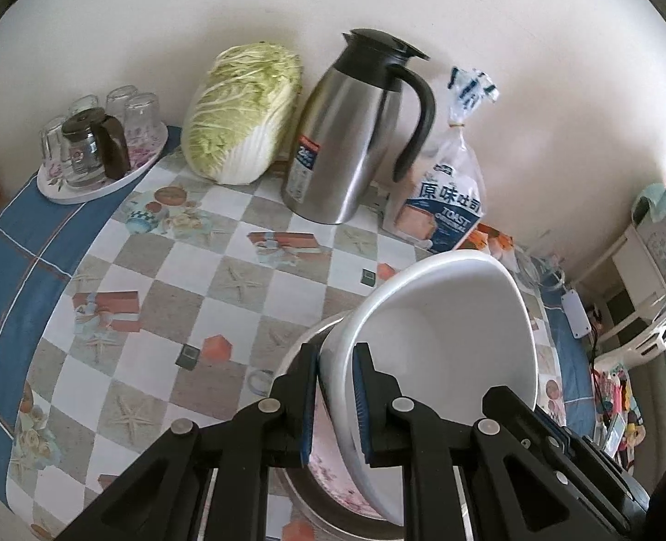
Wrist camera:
Operator: The surface at x=279, y=236 further away than the surface at x=192, y=409?
Robot: Yes
Operator: Does the surface at x=263, y=181 appear closer to the camera than the surface at x=333, y=187 in this picture?
Robot: No
Operator: What's the camera depth reading for the surface at x=359, y=276? [mm]
Robot: 368
Operator: If I'm looking through this camera, how far away is the surface at x=231, y=324? [mm]
Robot: 277
Operator: Work out how far the surface at x=231, y=324 is from the surface at x=333, y=187. [mm]
Robot: 216
Operator: From this vantage point, how far off is the surface at x=223, y=130? [mm]
Robot: 292
